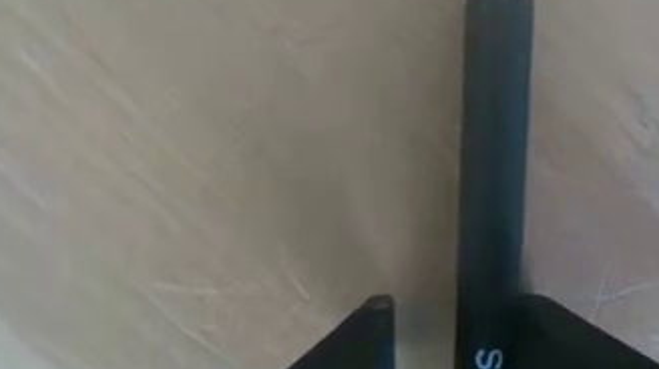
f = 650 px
Q: Is the spot at (115,119) less than 0.2 metres away from where the picture was taken?
A: yes
Q: For this image, determine the depth of the wooden worktop at (65,161). (Unit: m)
A: 0.103 metres
Q: Estimate how far from the lens the spot at (27,237) is. (Unit: m)
A: 0.106 metres
Q: Determine whether the spot at (390,303) is located at a distance greater than 0.18 metres from the camera.
A: no
Q: What distance is the spot at (23,59) from the camera at, in m?
A: 0.101 metres
